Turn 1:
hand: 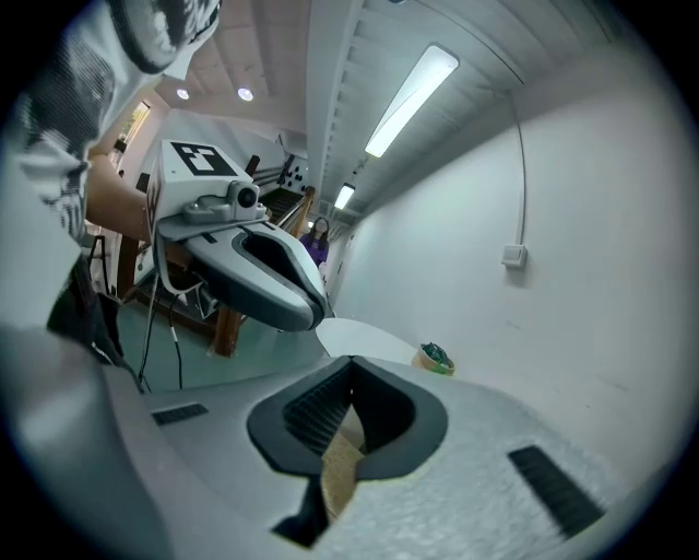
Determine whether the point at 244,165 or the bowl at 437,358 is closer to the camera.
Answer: bowl at 437,358
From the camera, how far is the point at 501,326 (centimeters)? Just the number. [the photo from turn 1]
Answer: 51.6
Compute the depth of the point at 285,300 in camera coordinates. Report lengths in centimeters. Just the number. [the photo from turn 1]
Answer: 8.8
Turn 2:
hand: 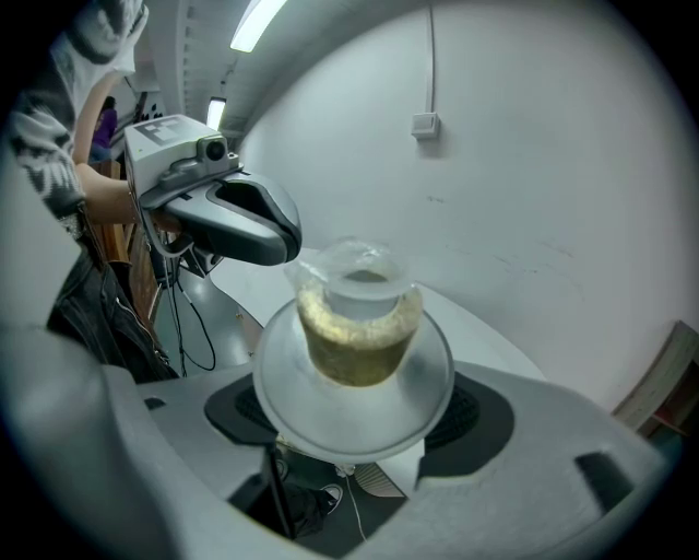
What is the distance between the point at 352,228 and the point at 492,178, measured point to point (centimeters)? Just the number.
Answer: 63.2
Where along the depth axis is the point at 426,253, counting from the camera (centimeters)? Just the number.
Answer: 58.8
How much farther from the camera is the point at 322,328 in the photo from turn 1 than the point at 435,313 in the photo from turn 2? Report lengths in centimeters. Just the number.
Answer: 32.1
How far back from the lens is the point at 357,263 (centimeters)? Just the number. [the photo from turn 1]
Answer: 293.5
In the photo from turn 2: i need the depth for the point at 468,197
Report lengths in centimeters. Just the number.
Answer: 44.4
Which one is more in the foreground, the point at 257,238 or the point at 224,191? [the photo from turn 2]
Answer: point at 257,238
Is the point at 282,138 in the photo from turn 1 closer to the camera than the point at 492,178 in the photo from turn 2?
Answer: No.
